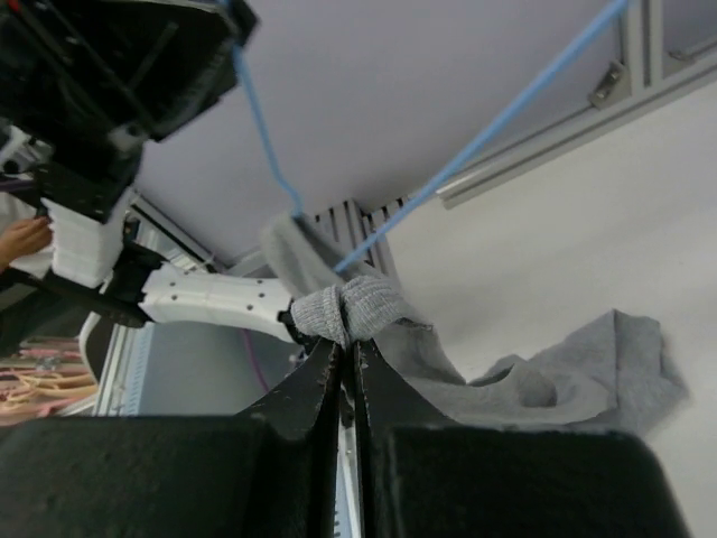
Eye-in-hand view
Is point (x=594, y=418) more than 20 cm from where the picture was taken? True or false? true
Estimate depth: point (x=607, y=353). 42.3 cm
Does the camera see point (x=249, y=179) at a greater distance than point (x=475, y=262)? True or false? true
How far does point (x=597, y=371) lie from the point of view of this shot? 41.9 cm
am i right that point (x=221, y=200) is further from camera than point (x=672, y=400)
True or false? true
